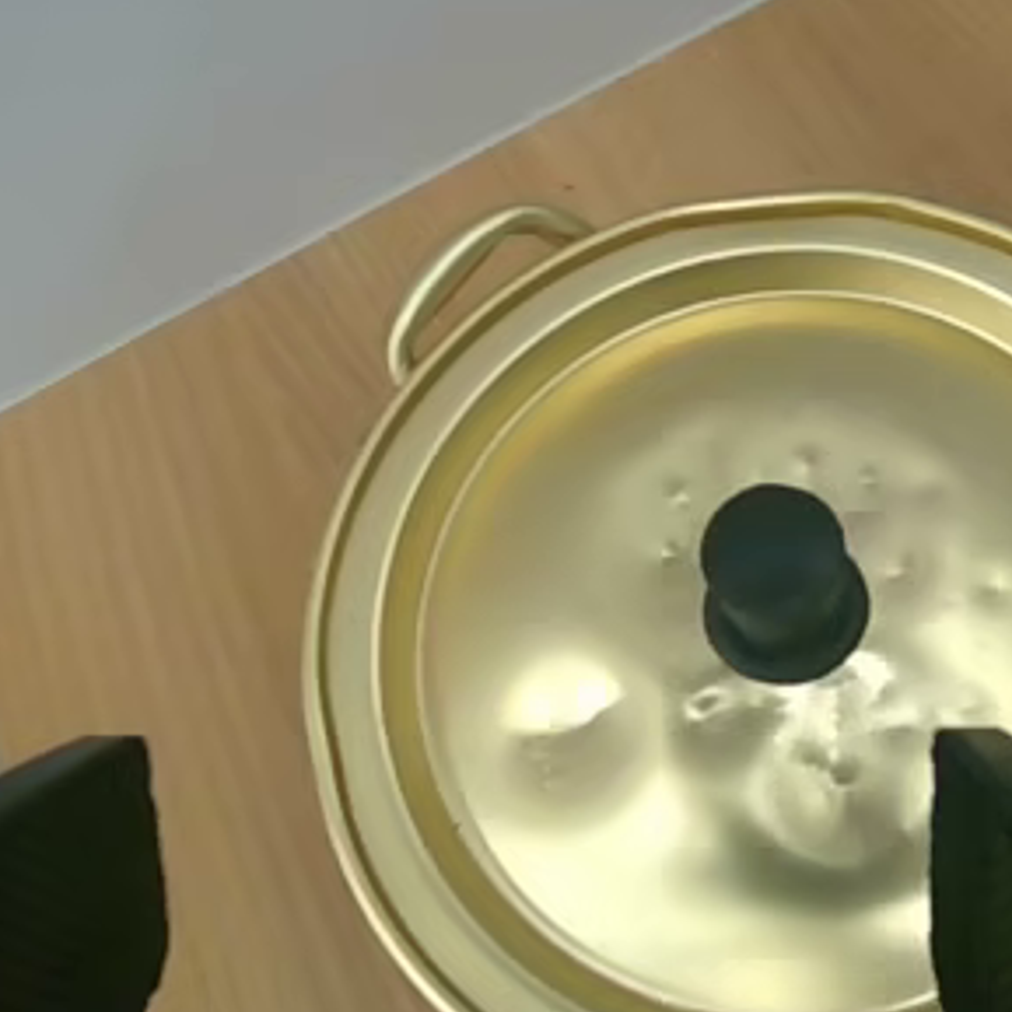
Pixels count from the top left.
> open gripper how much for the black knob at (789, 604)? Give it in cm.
About 2.5 cm across.
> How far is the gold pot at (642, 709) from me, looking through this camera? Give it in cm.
It's about 23.4 cm away.
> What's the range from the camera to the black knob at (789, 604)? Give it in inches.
About 8.3 in.
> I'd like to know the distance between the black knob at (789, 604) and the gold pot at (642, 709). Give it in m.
Somewhere around 0.040 m.
